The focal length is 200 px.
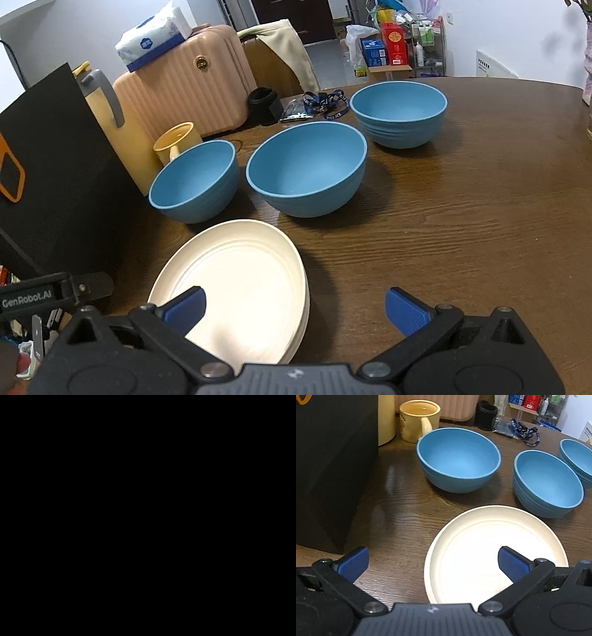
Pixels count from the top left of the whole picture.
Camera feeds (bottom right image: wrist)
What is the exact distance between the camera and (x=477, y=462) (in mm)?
382

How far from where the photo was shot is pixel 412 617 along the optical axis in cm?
5.5

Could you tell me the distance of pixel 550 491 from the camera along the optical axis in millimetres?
373

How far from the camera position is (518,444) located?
49.6cm

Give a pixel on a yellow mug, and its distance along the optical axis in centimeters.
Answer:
[420,420], 39.0 centimeters

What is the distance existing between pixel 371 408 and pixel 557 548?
1.195 ft

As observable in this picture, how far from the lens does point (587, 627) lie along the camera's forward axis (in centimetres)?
4.3

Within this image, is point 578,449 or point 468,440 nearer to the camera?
point 468,440

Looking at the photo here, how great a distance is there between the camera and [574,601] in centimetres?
5.6

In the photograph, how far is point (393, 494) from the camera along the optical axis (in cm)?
34.8

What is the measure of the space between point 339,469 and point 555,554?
321 millimetres

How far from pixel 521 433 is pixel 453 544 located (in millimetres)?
419

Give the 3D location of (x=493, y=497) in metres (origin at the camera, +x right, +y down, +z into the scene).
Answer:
(0.092, -0.032, 0.369)

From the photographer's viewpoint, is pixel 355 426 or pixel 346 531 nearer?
pixel 355 426

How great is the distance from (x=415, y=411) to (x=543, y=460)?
314mm

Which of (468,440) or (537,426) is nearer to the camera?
(468,440)

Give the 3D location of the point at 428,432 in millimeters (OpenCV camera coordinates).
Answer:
(-28, -150, 350)

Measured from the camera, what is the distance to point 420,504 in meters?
0.34
